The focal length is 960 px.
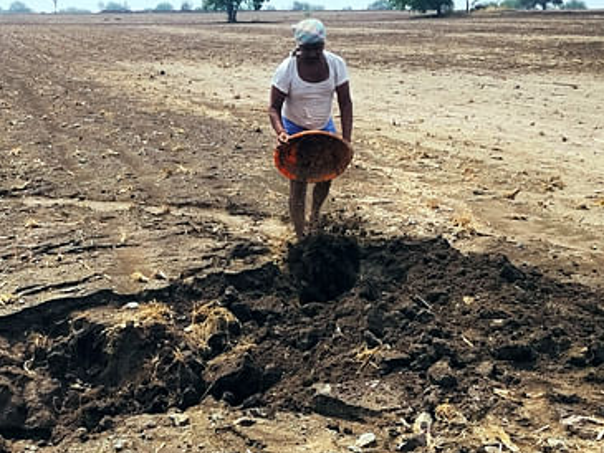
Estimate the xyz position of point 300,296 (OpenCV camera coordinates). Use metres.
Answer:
(-0.02, 0.48, 6.67)

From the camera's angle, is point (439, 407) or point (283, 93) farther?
point (283, 93)

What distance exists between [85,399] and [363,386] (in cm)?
155

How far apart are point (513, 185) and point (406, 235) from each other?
2.76 metres

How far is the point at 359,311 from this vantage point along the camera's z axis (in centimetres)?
620

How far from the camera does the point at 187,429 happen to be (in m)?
4.91

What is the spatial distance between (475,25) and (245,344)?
5447cm

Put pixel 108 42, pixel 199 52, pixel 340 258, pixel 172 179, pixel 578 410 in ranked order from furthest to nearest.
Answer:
pixel 108 42 → pixel 199 52 → pixel 172 179 → pixel 340 258 → pixel 578 410

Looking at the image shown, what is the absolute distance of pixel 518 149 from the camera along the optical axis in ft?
41.5

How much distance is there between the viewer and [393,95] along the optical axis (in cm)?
1981

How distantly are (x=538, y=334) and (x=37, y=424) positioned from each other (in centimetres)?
294

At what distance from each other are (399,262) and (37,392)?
9.62 feet

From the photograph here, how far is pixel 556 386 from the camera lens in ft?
17.6

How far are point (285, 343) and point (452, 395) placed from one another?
111 centimetres

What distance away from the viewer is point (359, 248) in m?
7.27

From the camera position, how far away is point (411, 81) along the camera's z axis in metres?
22.7

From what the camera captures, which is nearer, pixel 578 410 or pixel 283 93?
pixel 578 410

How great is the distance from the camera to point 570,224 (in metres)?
8.50

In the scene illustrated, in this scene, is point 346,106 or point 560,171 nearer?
point 346,106

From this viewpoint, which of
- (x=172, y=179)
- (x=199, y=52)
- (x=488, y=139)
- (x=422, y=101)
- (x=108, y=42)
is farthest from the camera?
(x=108, y=42)

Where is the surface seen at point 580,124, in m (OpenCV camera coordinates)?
(4.00, -1.48, 14.92)

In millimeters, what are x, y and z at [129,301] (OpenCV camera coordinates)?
(-1115, 489, 6167)

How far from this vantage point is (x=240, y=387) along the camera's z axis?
5.43 m
